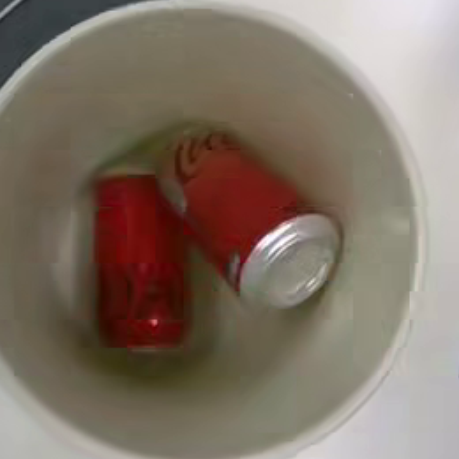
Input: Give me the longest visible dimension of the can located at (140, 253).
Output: ~4.5 inches
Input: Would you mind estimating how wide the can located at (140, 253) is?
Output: ~2.2 inches
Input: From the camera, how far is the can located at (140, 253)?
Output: ~17.3 inches
